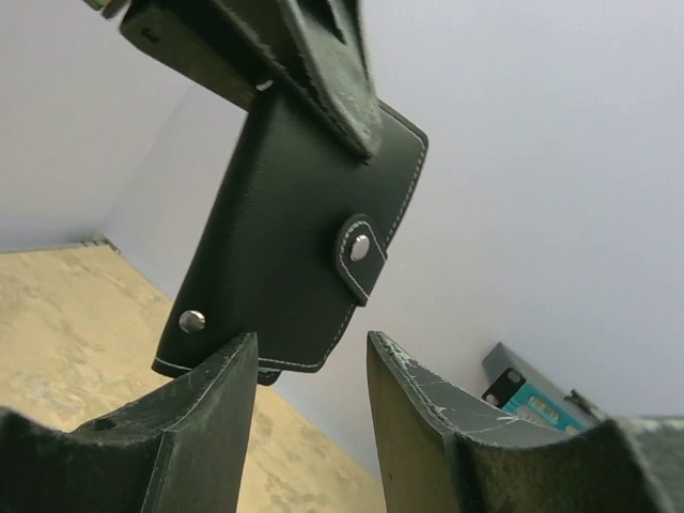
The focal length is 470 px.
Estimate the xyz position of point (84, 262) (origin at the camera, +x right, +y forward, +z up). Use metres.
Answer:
(-0.418, 0.727, -0.010)

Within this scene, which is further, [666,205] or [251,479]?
[666,205]

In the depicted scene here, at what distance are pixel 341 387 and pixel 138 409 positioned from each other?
737 mm

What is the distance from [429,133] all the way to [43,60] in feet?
1.752

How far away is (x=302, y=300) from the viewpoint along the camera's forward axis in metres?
0.147

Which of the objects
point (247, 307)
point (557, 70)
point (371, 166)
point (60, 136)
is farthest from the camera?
point (557, 70)

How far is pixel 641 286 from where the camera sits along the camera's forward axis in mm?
686

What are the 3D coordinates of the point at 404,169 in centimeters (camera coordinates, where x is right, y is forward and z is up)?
(2.3, 17.7, 3.3)

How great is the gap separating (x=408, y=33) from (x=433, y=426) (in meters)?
0.754

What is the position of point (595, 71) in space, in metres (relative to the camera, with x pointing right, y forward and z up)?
(0.358, 0.677, 0.262)

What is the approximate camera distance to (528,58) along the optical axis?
69.3cm

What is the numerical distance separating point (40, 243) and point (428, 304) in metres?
0.650

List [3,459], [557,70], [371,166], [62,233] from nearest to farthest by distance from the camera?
[3,459]
[371,166]
[557,70]
[62,233]

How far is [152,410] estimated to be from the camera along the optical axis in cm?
7.6

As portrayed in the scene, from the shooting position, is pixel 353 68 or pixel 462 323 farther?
pixel 462 323

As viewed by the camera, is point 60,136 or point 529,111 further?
point 529,111

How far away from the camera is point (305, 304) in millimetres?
148

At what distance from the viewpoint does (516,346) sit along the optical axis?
2.383 feet

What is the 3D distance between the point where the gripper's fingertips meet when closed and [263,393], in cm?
65.2

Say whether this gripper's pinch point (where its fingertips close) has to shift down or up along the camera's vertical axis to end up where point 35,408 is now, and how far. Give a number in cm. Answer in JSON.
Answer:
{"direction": "down", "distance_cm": 12.7}

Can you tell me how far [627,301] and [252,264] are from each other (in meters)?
0.715

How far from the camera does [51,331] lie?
551mm

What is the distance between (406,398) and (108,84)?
2.360ft

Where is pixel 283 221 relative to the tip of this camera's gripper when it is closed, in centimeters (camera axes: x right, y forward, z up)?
(-0.6, -1.2, 3.8)

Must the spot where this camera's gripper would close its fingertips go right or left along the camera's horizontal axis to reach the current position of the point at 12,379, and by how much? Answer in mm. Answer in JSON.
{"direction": "left", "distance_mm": 332}

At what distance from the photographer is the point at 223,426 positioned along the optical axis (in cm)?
8.9

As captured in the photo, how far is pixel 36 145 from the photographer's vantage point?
0.616 meters
